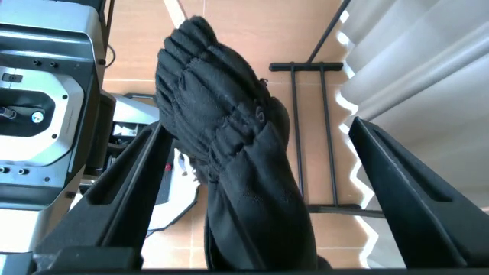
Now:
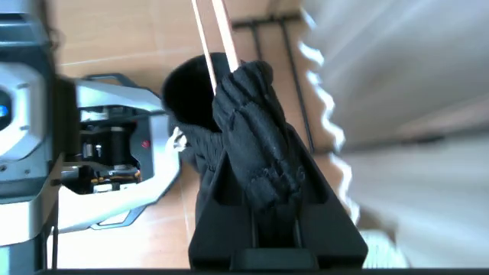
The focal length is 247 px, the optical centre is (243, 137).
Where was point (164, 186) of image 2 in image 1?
[176, 214]
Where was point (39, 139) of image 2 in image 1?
[66, 148]
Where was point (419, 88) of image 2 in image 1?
[466, 161]
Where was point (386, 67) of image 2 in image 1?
[428, 132]
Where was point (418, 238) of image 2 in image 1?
out of view
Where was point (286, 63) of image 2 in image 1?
[320, 111]
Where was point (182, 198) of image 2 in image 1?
[192, 230]
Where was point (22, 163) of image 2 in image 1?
[45, 169]
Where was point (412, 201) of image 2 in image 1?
out of view
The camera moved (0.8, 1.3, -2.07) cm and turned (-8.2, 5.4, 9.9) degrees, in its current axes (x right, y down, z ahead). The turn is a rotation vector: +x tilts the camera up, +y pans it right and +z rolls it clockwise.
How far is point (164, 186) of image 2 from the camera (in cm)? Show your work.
Same point in image 1: (176, 214)
Lens distortion: small
Corrected for the turn = (176, 214) rotated by (8.2, -5.4, -9.9) degrees = (165, 190)
Shift in y = 190 - 186 = 4 px, too small to triangulate
Depth by eye ≈ 94.6 cm
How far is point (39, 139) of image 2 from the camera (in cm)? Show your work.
Same point in image 1: (66, 148)
Lens distortion: small
Corrected for the turn = (66, 148) rotated by (8.2, -5.4, -9.9) degrees = (31, 147)
Shift in x = 31 - 39 = -8 px, too small to triangulate
Depth by eye ≈ 35.4 cm
